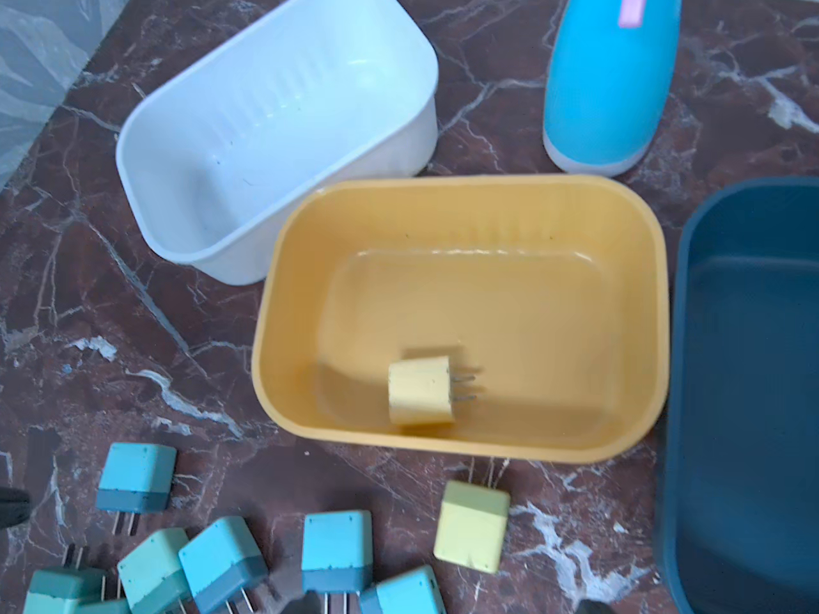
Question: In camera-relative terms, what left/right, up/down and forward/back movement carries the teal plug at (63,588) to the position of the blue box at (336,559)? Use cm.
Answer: Right 19.6 cm, up 3.0 cm, back 2.6 cm

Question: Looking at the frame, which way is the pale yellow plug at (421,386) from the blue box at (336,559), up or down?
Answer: Up

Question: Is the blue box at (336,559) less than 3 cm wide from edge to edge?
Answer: No

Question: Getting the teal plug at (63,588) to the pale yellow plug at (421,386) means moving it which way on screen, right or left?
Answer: Right

